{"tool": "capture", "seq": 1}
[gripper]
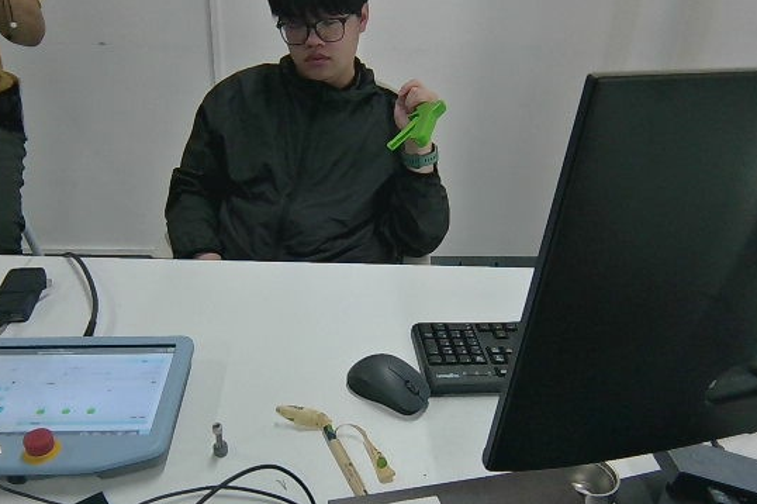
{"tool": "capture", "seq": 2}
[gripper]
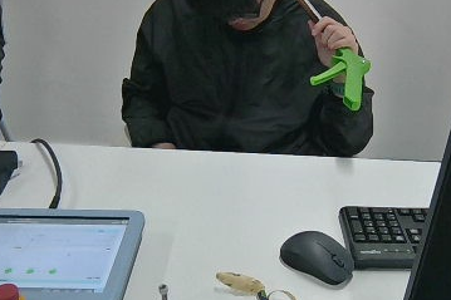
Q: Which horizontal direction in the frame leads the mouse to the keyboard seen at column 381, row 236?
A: right
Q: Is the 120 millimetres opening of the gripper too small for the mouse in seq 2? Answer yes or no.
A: no
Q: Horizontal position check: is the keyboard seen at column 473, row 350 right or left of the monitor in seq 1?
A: left
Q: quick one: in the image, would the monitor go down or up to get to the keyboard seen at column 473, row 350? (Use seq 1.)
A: down
